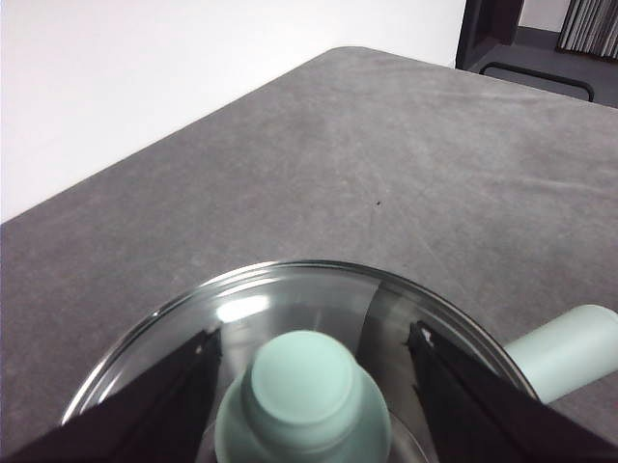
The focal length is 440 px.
Q: What's the depth to the spot at pixel x=174, y=439? Answer in a sentence.
A: Measured from the camera, the spot at pixel x=174, y=439 is 3.6 inches away.
Q: What's the depth to the spot at pixel x=552, y=162? Answer in a sentence.
A: Measured from the camera, the spot at pixel x=552, y=162 is 19.9 inches away.
Q: What's the depth to the spot at pixel x=196, y=142? Answer in a sentence.
A: Measured from the camera, the spot at pixel x=196, y=142 is 21.4 inches away.
Q: What's the depth to the spot at pixel x=266, y=204? Answer in a sentence.
A: Measured from the camera, the spot at pixel x=266, y=204 is 17.8 inches away.
